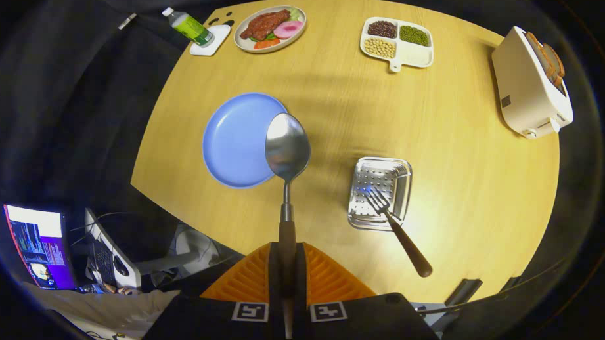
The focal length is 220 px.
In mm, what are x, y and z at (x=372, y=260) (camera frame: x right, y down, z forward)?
(118, 172, 317)

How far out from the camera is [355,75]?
0.37m

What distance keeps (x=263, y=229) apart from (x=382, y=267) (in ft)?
0.75

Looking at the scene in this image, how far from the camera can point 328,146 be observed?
1.194 ft

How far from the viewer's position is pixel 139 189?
507 millimetres

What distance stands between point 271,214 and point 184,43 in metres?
1.00

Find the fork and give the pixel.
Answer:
(397,231)

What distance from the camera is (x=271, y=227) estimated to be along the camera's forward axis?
0.38m

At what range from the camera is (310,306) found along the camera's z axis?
6.8 centimetres

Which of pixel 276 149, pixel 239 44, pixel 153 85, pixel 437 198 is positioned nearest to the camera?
pixel 276 149

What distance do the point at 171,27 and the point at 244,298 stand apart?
3.652 ft

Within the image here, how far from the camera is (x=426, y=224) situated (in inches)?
11.69

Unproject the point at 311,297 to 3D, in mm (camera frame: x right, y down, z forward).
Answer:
(5, 64, 78)

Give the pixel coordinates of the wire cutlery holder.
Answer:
(380, 191)

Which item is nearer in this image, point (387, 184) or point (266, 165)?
point (387, 184)

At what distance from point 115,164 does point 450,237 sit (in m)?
1.25

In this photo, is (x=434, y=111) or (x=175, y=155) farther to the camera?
(x=175, y=155)

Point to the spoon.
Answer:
(287,147)

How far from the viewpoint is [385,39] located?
344 mm

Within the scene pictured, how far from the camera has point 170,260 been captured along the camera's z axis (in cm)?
107.1
